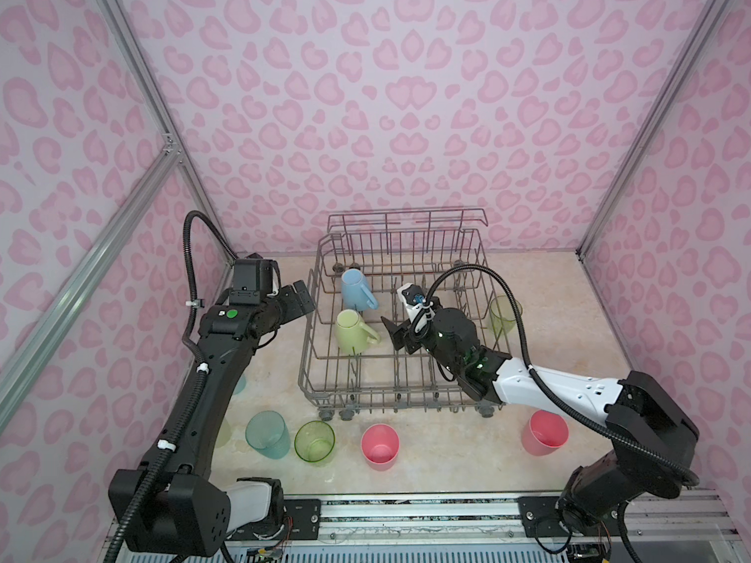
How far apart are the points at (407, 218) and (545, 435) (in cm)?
70.2
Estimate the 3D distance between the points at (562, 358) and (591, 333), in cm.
12.4
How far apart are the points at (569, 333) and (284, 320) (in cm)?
78.3
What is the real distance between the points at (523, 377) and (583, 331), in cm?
57.5
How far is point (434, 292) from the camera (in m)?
0.666
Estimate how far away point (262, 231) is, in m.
1.197
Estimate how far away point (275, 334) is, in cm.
68.8
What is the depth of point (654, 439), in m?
0.442
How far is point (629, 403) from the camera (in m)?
0.491
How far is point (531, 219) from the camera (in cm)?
117.0
